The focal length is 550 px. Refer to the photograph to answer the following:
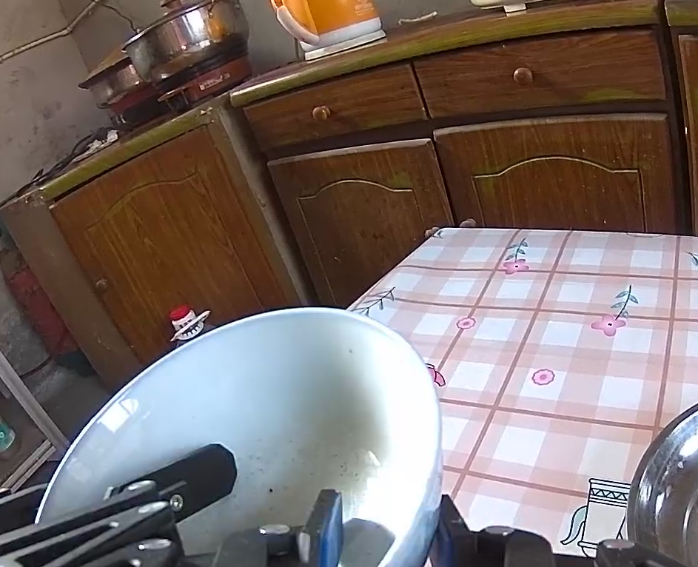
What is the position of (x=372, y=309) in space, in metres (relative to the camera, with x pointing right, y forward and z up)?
(0.025, 0.580, -0.028)

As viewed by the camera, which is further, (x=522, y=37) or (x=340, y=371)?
(x=522, y=37)

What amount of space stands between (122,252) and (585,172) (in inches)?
33.34

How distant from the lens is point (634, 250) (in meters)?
0.524

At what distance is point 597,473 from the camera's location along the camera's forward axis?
0.327 meters

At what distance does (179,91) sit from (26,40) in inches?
44.16

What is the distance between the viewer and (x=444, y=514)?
0.343 ft

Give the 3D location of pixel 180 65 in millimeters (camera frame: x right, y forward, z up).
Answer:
(-359, 1083, 477)

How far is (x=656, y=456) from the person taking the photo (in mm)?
292

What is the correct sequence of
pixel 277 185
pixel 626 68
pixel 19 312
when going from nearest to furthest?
pixel 626 68, pixel 277 185, pixel 19 312

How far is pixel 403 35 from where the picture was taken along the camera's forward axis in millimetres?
829

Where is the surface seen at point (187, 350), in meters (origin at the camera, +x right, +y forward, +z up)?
(-0.051, 0.167, -0.020)

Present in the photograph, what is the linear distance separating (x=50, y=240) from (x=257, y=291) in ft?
1.579

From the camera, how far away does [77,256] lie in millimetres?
1030

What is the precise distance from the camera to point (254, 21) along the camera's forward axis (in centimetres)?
123.1

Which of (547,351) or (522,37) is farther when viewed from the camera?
(522,37)

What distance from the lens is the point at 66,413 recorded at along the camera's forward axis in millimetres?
1487

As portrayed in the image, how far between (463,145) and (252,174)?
1.406 feet

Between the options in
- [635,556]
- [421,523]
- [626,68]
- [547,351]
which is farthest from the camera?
[626,68]

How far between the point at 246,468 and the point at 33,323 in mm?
1738

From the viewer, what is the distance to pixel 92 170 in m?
0.980

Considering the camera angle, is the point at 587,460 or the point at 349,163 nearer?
the point at 587,460

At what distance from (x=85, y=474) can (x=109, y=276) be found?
3.282 ft
